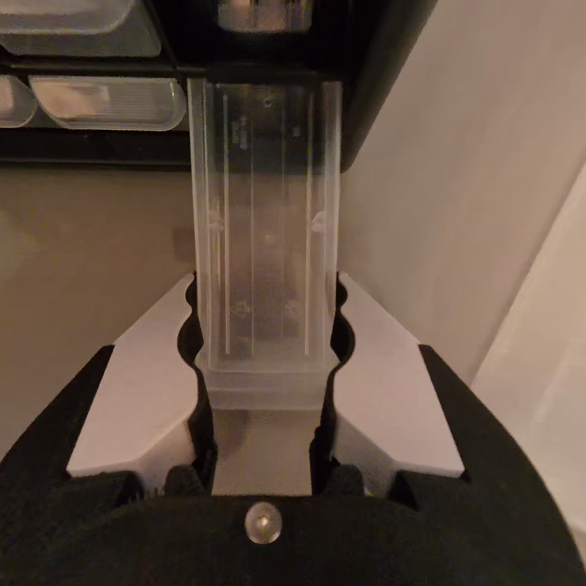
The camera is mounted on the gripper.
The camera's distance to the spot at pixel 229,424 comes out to seventeen centimetres.
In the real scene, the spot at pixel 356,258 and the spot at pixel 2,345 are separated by twenty centimetres, point to point.
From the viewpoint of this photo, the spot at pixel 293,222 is thirteen centimetres away.
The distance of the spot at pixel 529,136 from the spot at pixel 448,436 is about nineteen centimetres.
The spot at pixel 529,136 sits eighteen centimetres from the camera.
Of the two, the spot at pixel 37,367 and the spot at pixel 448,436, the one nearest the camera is the spot at pixel 448,436.
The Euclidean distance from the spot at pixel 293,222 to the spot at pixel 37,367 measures sixteen centimetres.
